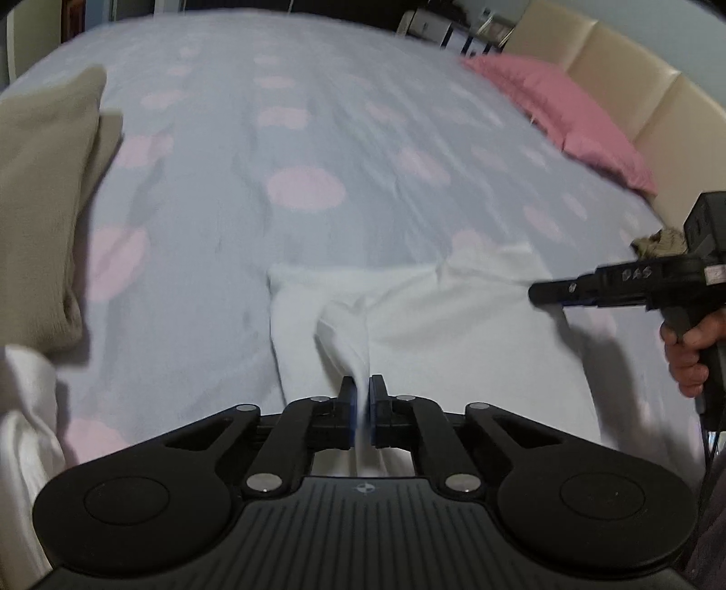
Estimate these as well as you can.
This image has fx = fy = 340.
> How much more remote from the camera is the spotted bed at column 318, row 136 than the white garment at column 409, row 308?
15.3 cm
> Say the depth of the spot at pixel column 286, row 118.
37.2 cm
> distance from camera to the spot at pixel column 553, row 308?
24.5 cm
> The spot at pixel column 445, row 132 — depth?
49.8 cm
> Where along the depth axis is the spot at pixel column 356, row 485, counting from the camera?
6.0 cm
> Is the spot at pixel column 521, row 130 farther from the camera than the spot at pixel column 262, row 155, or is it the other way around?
the spot at pixel column 521, row 130
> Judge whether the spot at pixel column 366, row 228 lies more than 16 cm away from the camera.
yes
